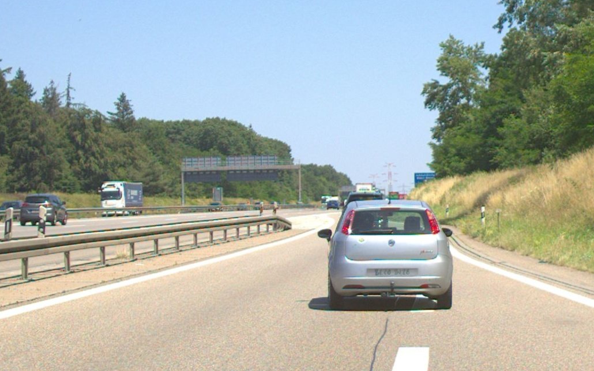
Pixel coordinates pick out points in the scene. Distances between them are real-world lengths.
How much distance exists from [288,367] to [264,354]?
1607mm

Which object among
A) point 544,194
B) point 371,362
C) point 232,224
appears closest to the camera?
point 371,362

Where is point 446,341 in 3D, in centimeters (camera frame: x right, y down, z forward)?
(159, 165, 2093)

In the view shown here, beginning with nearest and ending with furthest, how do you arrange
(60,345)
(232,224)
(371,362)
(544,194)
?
1. (371,362)
2. (60,345)
3. (232,224)
4. (544,194)

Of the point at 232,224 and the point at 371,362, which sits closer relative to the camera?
the point at 371,362

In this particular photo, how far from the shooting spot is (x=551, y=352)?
1958 centimetres

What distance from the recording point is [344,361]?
1848 centimetres

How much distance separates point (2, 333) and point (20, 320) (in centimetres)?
221

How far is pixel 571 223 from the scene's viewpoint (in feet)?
186

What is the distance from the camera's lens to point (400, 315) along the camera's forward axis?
25503 millimetres

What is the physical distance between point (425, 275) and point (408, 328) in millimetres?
1928

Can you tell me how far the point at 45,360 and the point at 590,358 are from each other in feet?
17.0

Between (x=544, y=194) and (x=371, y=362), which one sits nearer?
(x=371, y=362)

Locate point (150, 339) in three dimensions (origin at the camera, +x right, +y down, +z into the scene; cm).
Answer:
(-155, 162, 2085)

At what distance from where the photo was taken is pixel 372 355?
62.8 ft

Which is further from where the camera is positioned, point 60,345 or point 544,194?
point 544,194

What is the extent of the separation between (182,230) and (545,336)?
2939 cm

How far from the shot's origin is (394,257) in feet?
82.0

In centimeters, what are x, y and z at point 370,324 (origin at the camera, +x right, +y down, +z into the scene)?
(88, 166, 2373)

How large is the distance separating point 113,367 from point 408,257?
25.5 ft

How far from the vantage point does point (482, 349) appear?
19.8 metres

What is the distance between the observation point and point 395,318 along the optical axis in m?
24.9

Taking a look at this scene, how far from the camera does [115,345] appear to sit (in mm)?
20170
